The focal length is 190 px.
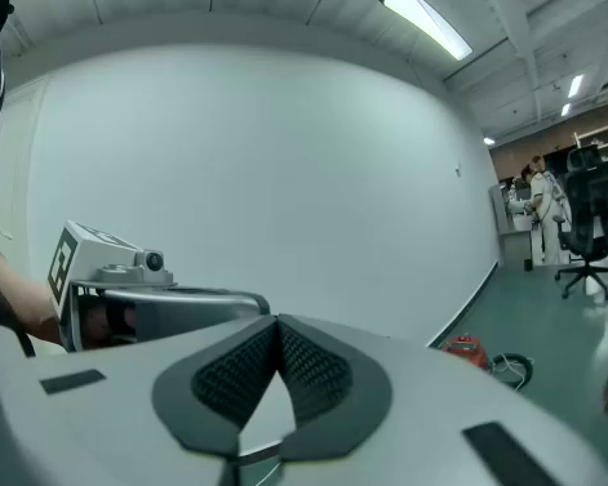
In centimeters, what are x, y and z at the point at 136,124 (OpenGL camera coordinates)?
(-72.0, 50.7, -55.7)

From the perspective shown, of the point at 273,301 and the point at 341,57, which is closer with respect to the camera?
the point at 273,301

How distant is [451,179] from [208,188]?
6.494 feet

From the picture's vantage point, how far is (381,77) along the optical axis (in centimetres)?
124.7

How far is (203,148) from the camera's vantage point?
693 mm

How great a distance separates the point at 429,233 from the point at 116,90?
2056 millimetres

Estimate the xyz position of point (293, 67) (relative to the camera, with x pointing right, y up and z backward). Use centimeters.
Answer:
(-2.9, 104.7, -89.3)

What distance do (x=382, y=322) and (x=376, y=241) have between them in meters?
0.459

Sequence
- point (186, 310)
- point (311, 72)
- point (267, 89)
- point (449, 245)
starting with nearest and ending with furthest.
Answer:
point (186, 310) → point (267, 89) → point (311, 72) → point (449, 245)

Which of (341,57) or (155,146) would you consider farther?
(341,57)

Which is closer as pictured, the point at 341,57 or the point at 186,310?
the point at 186,310

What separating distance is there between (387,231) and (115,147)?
1441 millimetres

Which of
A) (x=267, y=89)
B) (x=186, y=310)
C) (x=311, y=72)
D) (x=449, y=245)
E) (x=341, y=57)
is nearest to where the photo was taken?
(x=186, y=310)

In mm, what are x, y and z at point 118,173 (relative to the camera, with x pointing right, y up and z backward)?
(-746, 267, -539)

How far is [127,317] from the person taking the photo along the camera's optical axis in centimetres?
8.8

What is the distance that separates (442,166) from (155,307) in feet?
6.700

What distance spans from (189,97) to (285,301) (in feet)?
3.436

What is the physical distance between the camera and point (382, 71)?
127.2cm

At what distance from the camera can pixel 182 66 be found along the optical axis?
2.046 feet

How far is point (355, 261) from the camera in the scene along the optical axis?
0.996 meters

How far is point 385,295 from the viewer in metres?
1.073

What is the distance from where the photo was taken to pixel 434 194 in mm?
1376

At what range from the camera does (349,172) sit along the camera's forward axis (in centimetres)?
100.9
